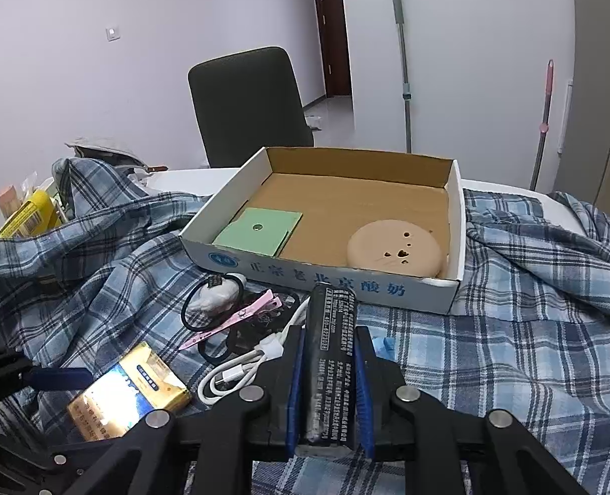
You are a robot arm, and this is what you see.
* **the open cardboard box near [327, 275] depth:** 22.3 cm
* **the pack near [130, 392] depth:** 16.7 cm
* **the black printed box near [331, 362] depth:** 9.7 cm
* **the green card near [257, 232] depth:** 30.6 cm
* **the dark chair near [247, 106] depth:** 95.6 cm
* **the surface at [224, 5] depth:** 187.3 cm
